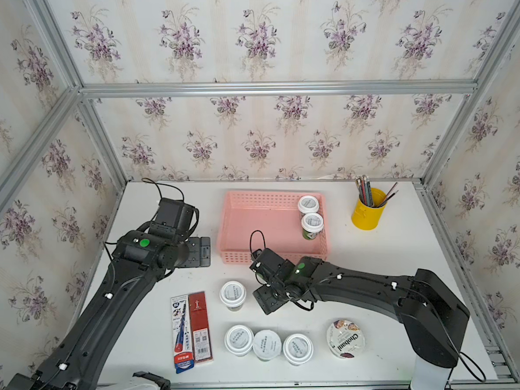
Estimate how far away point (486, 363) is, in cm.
82.8
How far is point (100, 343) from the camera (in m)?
0.425
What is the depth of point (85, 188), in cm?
103.0
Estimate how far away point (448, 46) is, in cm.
90.3
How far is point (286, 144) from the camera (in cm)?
115.4
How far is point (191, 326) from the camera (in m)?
0.867
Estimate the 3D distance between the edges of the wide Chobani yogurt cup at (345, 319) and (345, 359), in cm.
9.5
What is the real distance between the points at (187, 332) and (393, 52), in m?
0.971
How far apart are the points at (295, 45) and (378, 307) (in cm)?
74.3
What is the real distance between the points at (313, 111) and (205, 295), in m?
0.680
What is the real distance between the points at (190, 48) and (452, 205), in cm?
101.1
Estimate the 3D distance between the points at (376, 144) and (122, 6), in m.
0.887
